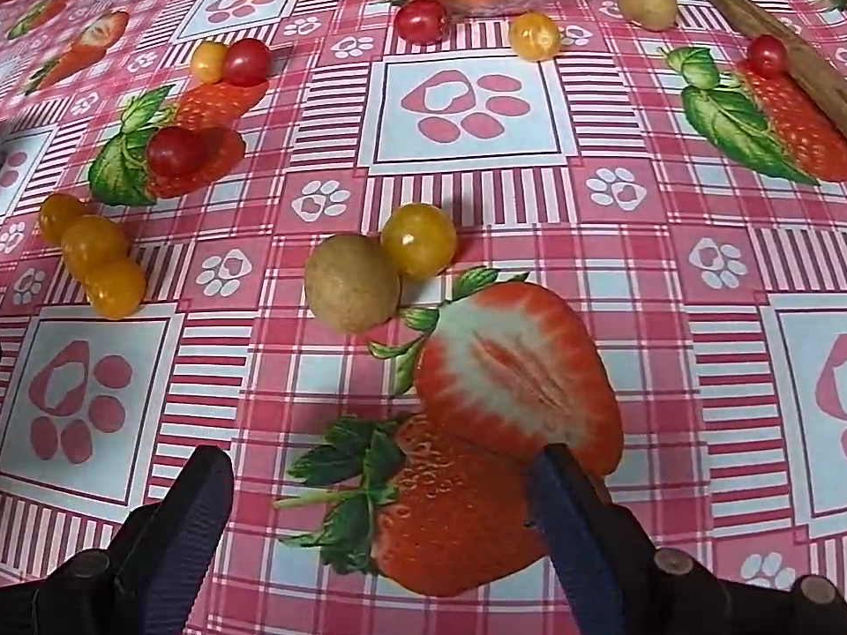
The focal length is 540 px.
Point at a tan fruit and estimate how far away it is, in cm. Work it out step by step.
Pixel: (350, 277)
Endpoints: (330, 236), (368, 327)
Apparent size = sqrt((368 - 330)**2 + (327 - 236)**2) = 99 px
True size ~ 2.6 cm
Distance = focal length * true size / apparent size = 540 * 2.6 / 99 = 14.2 cm
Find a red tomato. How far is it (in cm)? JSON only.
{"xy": [174, 150], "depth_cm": 19.1}
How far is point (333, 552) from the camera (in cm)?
12.5
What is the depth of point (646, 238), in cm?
15.0
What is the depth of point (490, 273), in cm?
15.4
